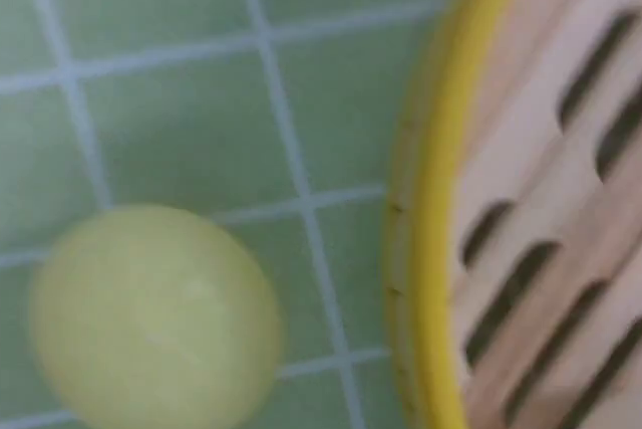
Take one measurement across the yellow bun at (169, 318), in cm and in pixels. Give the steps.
Physical size ≈ 5.0 cm
Edges: (57, 393), (255, 261)
Apparent size = √((255 − 57)² + (393 − 261)²) = 238 px
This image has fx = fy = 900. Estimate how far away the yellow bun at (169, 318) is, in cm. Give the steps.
Depth = focal length × physical size ÷ apparent size = 900 × 5.0 ÷ 238 = 18.9 cm
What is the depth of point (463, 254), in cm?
19.8
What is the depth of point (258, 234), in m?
0.222
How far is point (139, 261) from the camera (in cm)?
18.7
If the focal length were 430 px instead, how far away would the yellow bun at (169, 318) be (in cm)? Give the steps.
Depth = focal length × physical size ÷ apparent size = 430 × 5.0 ÷ 238 = 9.0 cm
